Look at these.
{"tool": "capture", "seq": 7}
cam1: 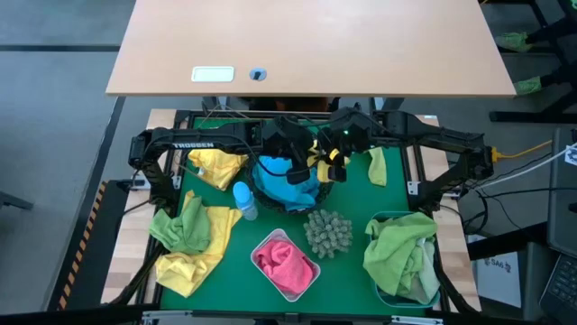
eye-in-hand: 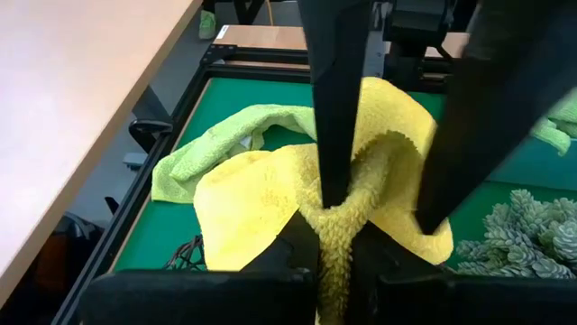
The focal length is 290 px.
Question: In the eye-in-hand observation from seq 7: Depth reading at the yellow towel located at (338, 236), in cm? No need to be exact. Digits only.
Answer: 8

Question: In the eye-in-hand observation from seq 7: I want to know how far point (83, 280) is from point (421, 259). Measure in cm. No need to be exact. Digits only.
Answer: 44

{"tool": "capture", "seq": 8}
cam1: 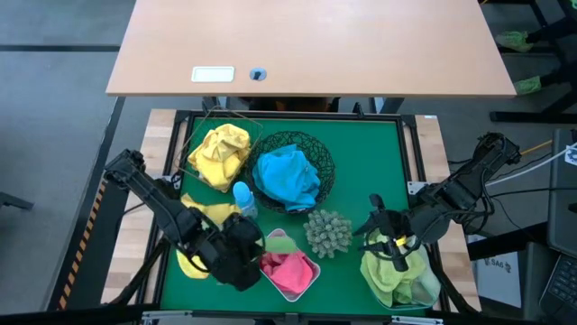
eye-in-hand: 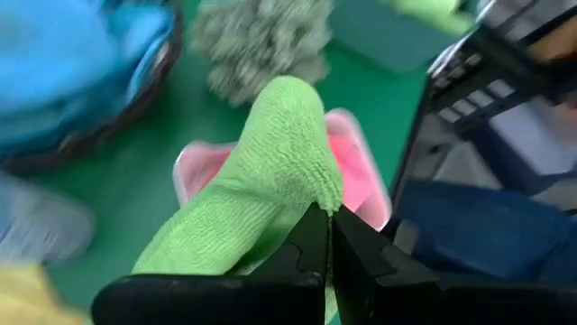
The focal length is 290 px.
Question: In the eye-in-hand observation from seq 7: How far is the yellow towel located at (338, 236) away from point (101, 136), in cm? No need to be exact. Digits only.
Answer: 56

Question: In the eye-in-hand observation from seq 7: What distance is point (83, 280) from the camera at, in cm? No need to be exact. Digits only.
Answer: 37

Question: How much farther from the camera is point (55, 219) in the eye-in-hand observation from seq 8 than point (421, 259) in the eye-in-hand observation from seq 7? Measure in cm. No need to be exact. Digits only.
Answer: 17

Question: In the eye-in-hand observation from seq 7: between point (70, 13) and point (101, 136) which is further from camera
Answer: point (70, 13)

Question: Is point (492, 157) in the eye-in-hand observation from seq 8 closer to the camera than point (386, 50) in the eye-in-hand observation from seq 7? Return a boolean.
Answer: false

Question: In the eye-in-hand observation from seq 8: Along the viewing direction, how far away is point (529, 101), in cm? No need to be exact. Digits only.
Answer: 58

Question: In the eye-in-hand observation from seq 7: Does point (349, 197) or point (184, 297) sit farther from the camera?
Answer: point (349, 197)

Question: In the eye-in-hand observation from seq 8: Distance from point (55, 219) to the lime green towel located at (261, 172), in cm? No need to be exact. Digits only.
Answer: 22

